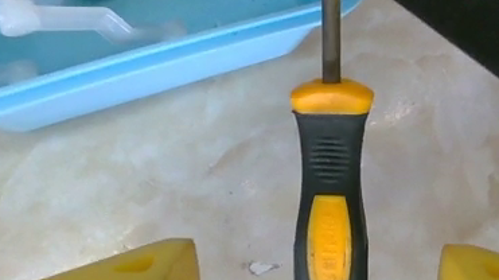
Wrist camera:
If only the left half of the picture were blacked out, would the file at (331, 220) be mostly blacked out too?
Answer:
no
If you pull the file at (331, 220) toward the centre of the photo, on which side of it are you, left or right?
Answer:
left
